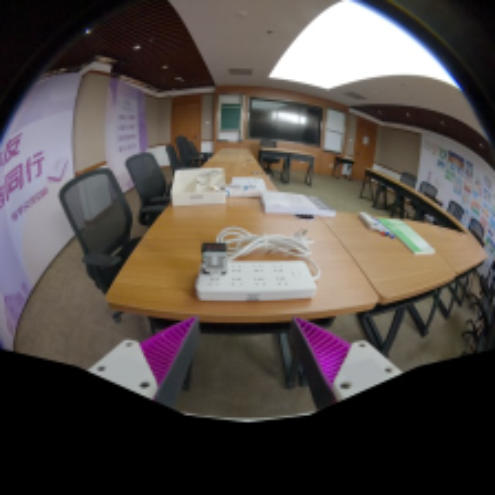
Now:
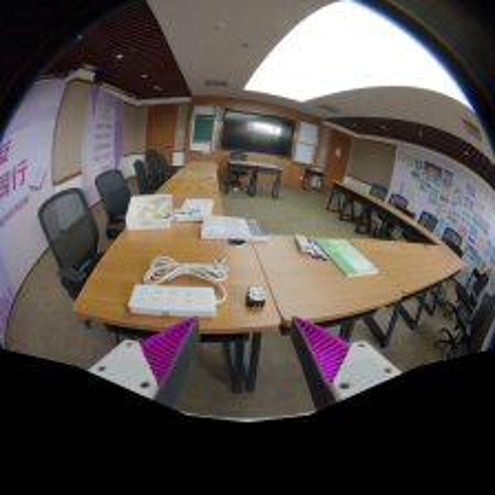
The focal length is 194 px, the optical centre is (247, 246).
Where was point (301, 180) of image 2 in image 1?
[331, 167]
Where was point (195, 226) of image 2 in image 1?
[253, 201]
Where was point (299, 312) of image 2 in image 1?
[391, 288]
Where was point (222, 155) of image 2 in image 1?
[251, 143]
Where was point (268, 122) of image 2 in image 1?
[295, 110]
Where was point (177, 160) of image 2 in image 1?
[206, 149]
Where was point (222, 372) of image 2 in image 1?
[272, 365]
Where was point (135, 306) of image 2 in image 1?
[207, 289]
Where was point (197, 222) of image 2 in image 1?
[254, 197]
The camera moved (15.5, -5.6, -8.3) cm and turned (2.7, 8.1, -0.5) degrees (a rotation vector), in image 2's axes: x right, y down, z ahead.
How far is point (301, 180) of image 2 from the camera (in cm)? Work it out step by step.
Match in image 1: (331, 167)
Lens distortion: too large to triangulate
Depth by eye ≈ 619.0 cm
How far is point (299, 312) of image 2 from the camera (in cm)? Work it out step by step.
Match in image 1: (391, 288)
Lens distortion: too large to triangulate
Depth by eye ≈ 49.3 cm
